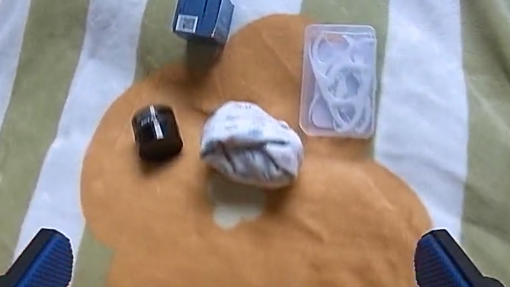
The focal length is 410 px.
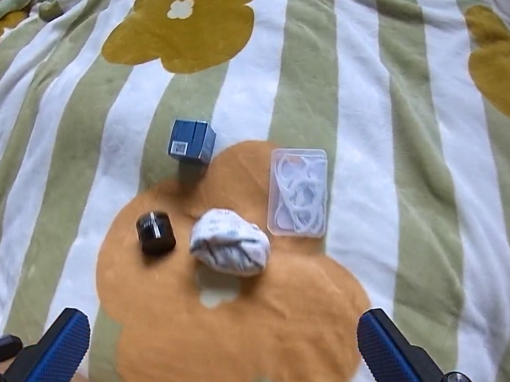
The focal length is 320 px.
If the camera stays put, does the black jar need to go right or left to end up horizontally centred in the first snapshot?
right
